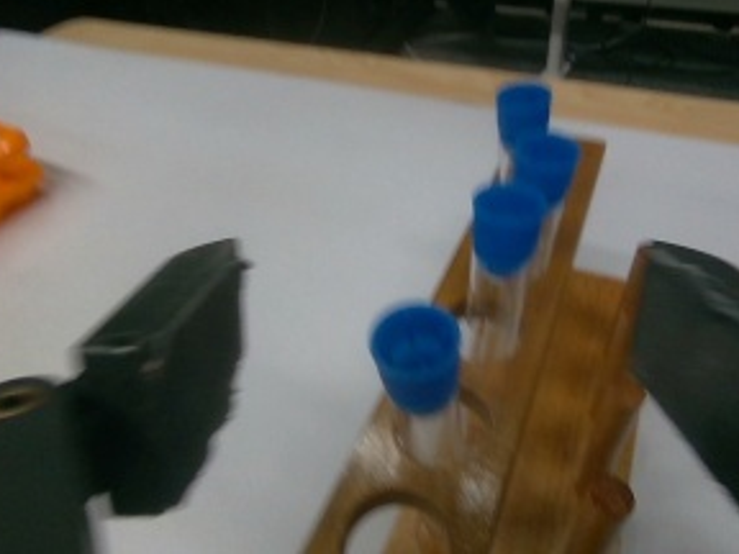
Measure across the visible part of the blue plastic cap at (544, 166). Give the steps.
Actual span ≈ 1.5 cm
Edge pixels: (514, 157), (573, 176)
Span in the image = √((573 − 514)² + (176 − 157)²) = 62 px
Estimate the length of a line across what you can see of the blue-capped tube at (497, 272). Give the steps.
Actual span ≈ 1.3 cm
Edge pixels: (471, 271), (527, 275)
Span in the image = √((527 − 471)² + (275 − 271)²) = 56 px
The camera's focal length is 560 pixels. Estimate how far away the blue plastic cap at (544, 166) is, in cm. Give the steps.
Distance from the camera = focal length × actual span / span in the image = 560 × 1.5 / 62 = 13.5 cm
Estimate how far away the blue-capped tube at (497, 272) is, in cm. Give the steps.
Distance from the camera = focal length × actual span / span in the image = 560 × 1.3 / 56 = 13.0 cm
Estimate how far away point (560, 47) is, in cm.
162.9
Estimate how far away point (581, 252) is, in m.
0.288
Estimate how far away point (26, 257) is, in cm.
32.7
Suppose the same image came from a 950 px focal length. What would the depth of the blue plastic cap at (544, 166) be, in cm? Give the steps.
Distance from the camera = focal length × actual span / span in the image = 950 × 1.5 / 62 = 23.0 cm
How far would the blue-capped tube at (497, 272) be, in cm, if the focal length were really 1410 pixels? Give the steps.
Distance from the camera = focal length × actual span / span in the image = 1410 × 1.3 / 56 = 32.7 cm
